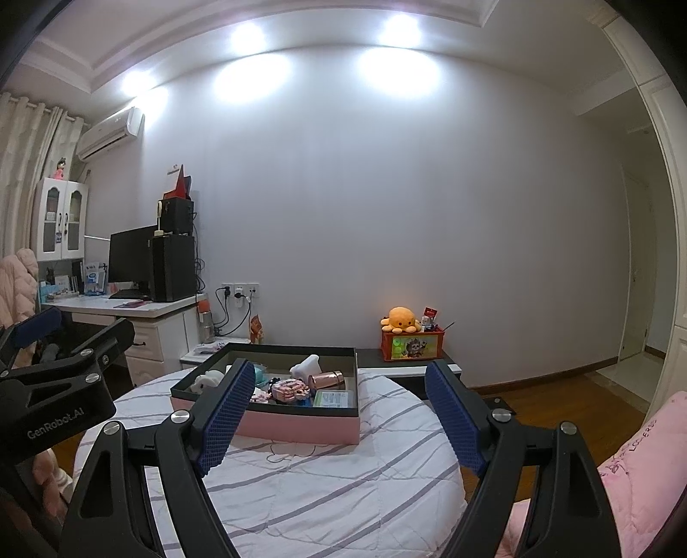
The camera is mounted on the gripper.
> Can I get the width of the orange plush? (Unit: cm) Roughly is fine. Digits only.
19
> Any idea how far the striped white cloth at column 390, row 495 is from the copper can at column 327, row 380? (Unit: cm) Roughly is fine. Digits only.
23
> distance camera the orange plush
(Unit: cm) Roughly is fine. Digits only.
136
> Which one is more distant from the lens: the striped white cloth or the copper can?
copper can
